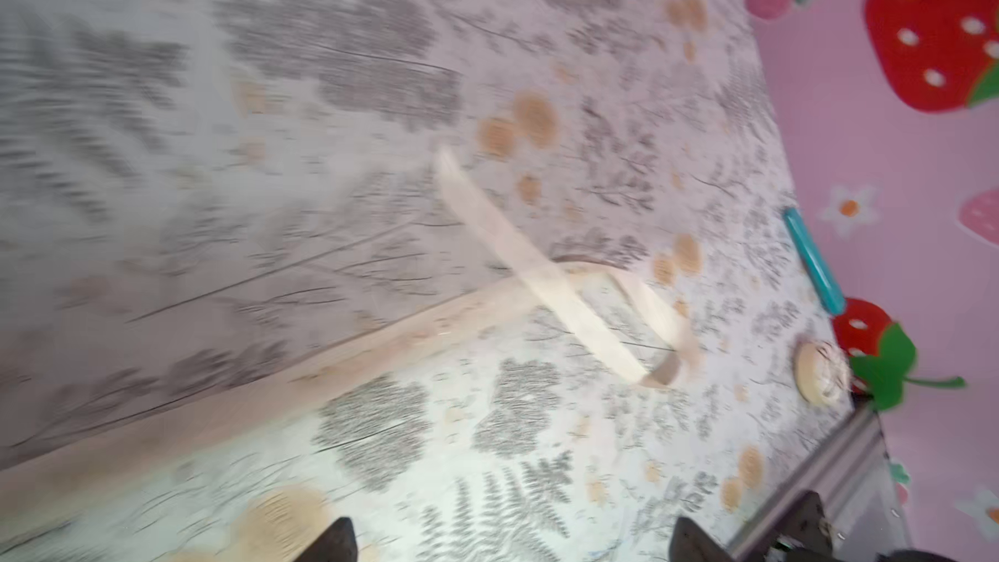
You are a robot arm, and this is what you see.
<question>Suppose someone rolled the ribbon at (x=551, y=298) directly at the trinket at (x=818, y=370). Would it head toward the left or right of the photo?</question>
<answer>Right.</answer>
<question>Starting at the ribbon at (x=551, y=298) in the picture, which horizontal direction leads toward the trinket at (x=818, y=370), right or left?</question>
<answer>Right.</answer>
